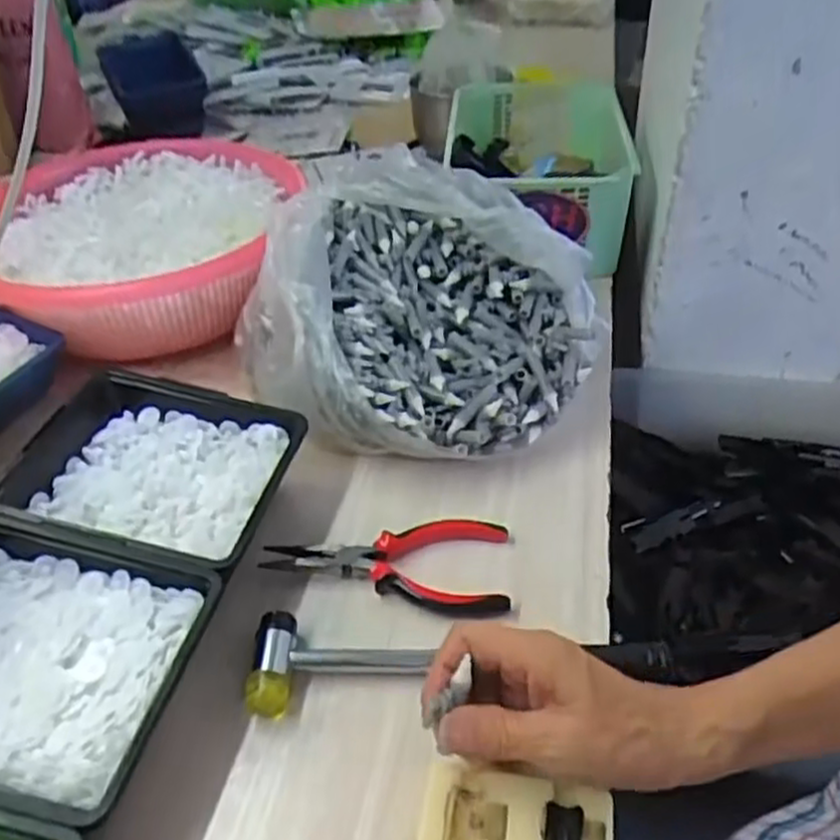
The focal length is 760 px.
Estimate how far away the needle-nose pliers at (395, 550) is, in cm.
49.9
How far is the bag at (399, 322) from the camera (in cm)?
59.7
